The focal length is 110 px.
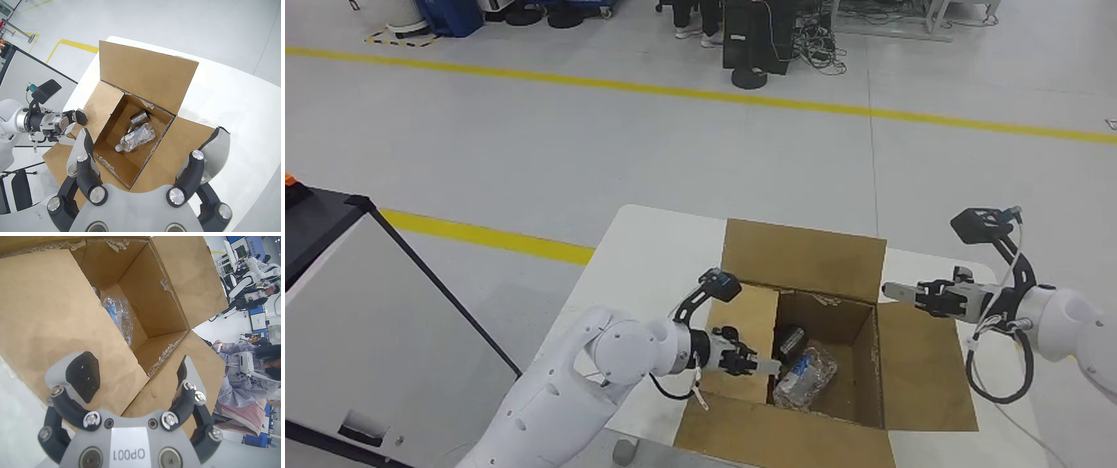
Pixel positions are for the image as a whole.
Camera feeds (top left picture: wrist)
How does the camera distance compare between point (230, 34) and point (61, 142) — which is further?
point (230, 34)

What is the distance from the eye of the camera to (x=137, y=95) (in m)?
0.320

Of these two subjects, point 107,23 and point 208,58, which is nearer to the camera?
point 208,58

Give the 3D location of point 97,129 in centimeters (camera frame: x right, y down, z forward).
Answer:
(-14.0, 3.9, 35.4)

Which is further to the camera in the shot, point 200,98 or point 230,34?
point 230,34

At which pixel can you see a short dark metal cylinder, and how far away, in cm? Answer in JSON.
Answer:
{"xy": [140, 118], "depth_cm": 43.0}

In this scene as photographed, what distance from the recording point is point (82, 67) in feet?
5.288

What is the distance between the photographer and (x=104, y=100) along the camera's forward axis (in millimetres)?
364

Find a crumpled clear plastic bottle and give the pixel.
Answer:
(137, 137)

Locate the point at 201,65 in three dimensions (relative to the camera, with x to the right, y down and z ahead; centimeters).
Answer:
(26.6, -21.8, 42.3)

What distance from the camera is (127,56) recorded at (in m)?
0.279

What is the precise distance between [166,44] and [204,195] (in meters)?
1.496

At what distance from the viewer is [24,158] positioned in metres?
1.760

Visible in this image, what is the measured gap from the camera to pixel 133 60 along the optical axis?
0.275 metres

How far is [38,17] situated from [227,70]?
5.164m

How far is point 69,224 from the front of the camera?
5.5cm

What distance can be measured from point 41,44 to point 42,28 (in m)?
0.788

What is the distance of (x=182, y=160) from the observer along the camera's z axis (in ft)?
0.656

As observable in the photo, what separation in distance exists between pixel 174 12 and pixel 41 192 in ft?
10.401
